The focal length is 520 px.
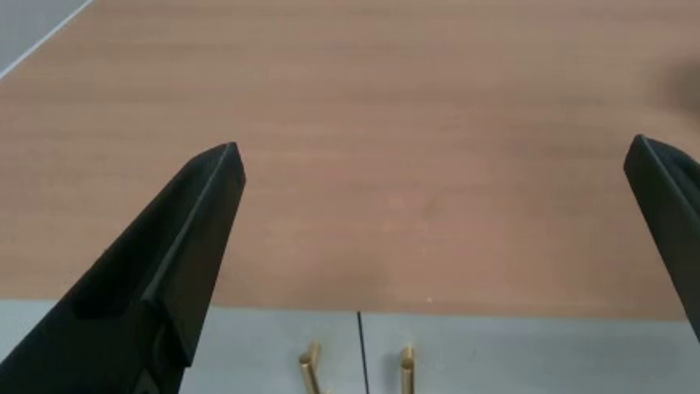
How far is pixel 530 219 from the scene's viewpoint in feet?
1.302

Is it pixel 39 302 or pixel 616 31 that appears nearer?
pixel 39 302

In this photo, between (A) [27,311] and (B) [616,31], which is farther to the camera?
(B) [616,31]

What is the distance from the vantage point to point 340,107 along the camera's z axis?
531 mm

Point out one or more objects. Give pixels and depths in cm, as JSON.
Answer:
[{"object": "cupboard doors", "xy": [530, 382], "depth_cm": 43.9}]

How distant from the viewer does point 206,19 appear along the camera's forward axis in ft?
2.342

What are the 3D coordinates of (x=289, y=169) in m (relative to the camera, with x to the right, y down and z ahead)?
(-0.052, -0.024, 0.458)

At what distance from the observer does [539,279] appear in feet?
1.157

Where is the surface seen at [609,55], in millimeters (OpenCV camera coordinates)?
(317, -173, 602)

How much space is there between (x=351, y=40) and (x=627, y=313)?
1.498ft

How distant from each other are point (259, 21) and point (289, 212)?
0.386 metres

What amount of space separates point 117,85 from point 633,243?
1.746ft

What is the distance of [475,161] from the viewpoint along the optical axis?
45.3 centimetres

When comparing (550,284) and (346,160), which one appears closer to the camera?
(550,284)

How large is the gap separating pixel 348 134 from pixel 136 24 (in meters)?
0.390

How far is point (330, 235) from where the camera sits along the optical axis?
1.304ft

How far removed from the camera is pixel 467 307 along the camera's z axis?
34.4 centimetres

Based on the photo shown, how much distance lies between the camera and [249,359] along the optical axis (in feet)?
1.432
